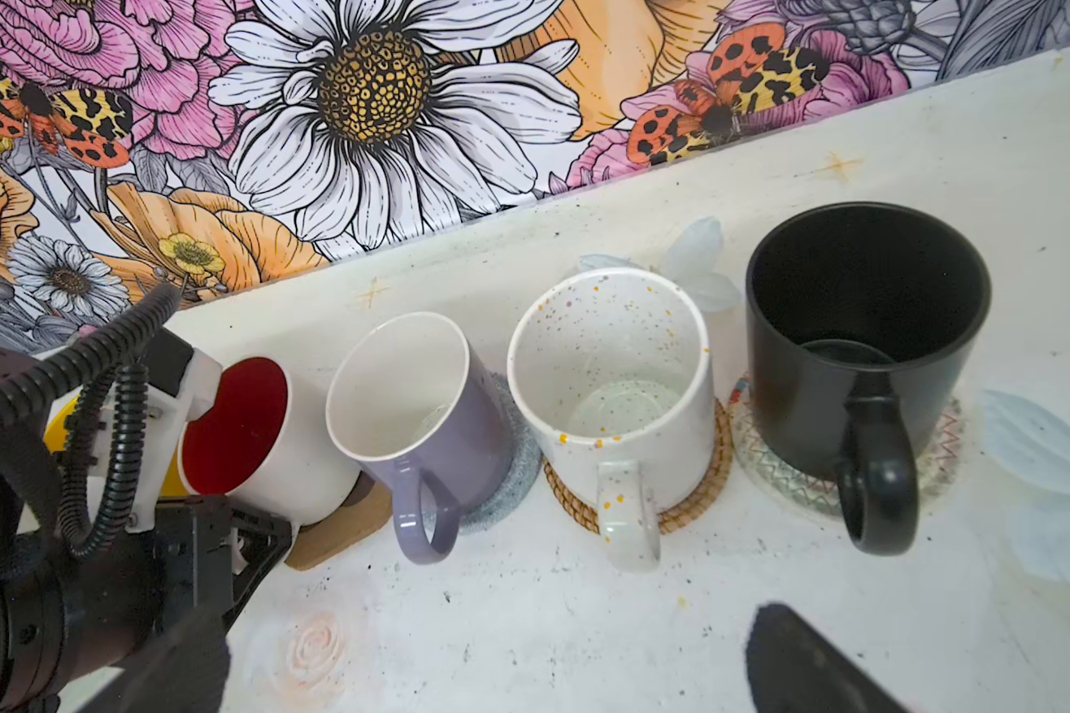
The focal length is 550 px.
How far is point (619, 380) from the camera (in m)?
0.328
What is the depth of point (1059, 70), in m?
0.360
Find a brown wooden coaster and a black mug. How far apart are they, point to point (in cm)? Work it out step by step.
Brown wooden coaster: pixel (358, 516), depth ≈ 35.8 cm
Black mug: pixel (868, 286), depth ≈ 25.1 cm
Gap across the image ≈ 29.2 cm
Depth gap = 35.8 − 25.1 = 10.7 cm
Distance = √(gap across the image² + depth gap²) = √(29.2² + 10.7²) = 31.1 cm
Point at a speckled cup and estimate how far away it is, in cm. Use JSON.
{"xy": [608, 350], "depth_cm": 31.1}
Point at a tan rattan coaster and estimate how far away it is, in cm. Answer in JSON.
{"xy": [678, 516], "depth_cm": 28.4}
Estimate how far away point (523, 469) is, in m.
0.333
